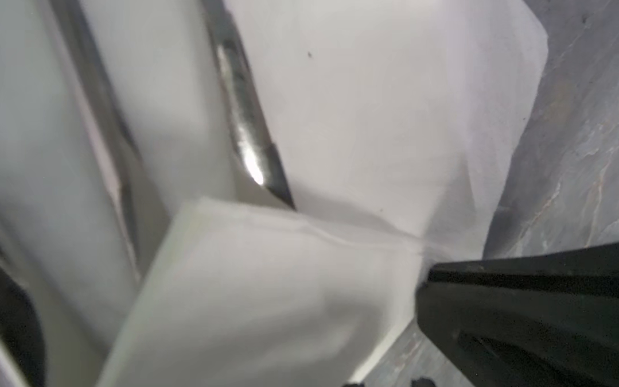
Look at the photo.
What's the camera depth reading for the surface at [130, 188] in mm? 72
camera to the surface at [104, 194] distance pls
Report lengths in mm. 70
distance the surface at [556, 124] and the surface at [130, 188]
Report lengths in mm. 155
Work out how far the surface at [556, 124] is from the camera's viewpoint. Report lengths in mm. 147
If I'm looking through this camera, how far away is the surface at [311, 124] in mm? 85
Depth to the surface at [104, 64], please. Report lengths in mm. 65
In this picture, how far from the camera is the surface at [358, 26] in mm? 85
